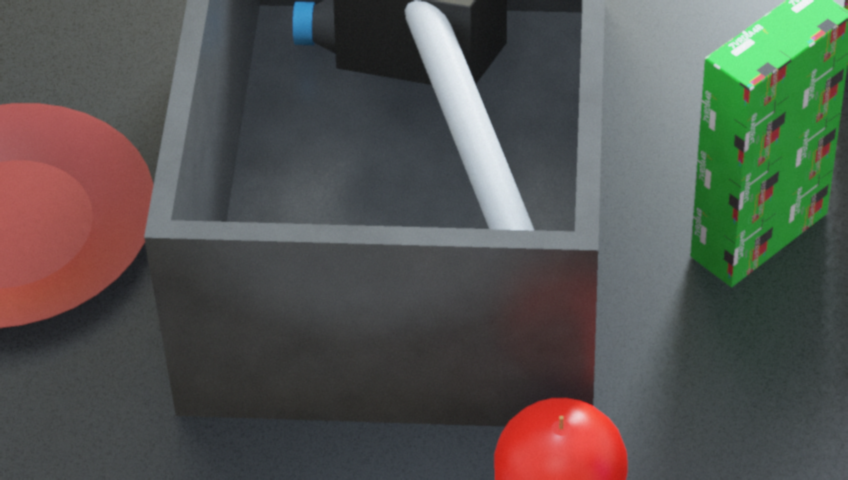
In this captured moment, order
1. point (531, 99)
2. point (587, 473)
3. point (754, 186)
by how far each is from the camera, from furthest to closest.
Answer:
point (531, 99), point (754, 186), point (587, 473)

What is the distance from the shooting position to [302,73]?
69.23 inches

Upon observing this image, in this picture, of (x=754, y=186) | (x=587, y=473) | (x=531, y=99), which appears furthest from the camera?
(x=531, y=99)

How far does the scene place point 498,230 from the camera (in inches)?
56.52

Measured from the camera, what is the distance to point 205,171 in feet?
5.16

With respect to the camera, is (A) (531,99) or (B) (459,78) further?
(A) (531,99)

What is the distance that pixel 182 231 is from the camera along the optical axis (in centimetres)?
144.3

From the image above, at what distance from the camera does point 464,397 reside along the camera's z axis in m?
1.54

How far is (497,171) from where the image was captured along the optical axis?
1.54m

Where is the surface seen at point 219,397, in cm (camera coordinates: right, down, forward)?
(-12.6, 9.7, 155.2)

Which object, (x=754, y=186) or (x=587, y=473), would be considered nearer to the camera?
(x=587, y=473)

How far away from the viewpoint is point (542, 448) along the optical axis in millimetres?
1457

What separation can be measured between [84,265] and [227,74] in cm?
15.7

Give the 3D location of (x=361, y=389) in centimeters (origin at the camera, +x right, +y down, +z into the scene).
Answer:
(-3.8, 9.1, 153.6)

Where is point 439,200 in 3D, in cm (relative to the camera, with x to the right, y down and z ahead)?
(1.0, -2.6, 167.6)

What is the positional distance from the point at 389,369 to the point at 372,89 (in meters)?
0.29

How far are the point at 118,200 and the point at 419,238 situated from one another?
31.5 centimetres

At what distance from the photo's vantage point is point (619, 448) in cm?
147.3

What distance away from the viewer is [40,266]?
1.65 metres

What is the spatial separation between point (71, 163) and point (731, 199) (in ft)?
1.49

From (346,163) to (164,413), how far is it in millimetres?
234

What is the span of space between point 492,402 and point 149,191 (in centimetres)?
29.3
